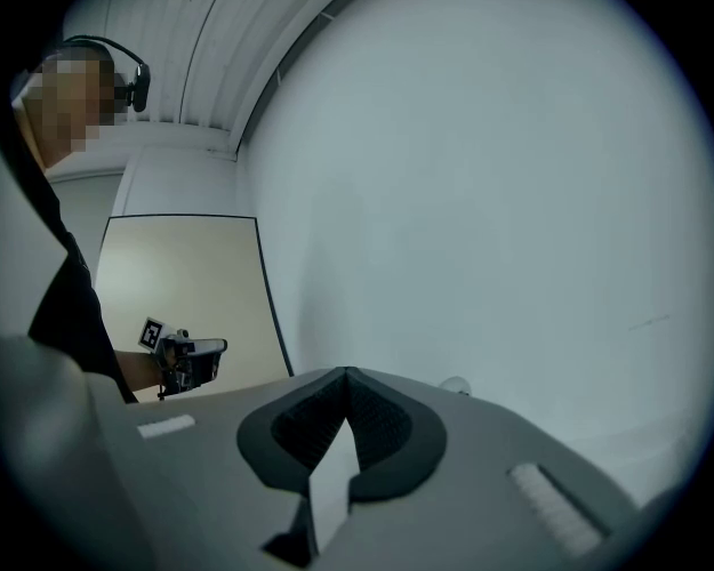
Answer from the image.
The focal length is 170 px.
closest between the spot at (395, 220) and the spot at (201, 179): spot at (395, 220)
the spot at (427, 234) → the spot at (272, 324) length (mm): 821
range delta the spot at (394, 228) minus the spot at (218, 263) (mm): -382
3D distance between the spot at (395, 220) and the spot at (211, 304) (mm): 850
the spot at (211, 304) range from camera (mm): 656
